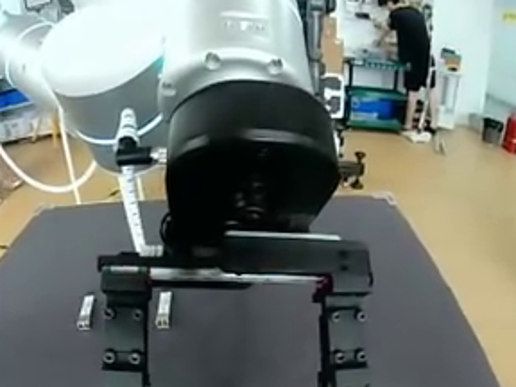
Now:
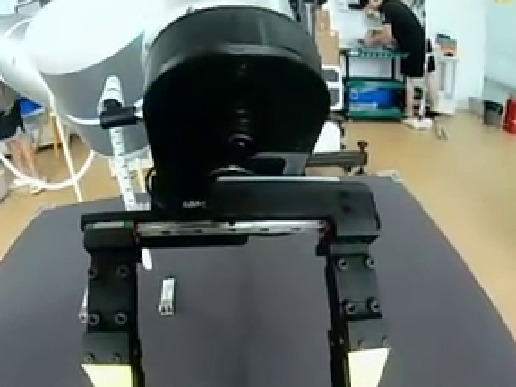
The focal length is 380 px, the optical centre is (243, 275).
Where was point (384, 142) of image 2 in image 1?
[381, 154]
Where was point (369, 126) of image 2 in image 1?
[368, 136]
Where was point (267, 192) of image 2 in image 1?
[272, 248]
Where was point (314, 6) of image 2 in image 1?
[322, 14]
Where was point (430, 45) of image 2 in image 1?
[434, 60]
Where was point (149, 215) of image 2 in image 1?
[161, 261]
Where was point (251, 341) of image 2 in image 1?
[242, 358]
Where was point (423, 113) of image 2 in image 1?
[423, 127]
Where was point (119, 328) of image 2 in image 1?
[133, 368]
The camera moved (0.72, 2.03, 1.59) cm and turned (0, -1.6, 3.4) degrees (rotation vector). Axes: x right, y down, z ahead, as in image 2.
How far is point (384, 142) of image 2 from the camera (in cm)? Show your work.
Match in image 1: (381, 154)
Lens distortion: too large to triangulate
Depth by eye ≈ 287.6 cm
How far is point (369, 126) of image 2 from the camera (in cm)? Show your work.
Match in image 1: (368, 136)
Lens distortion: too large to triangulate
Depth by eye ≈ 324.4 cm
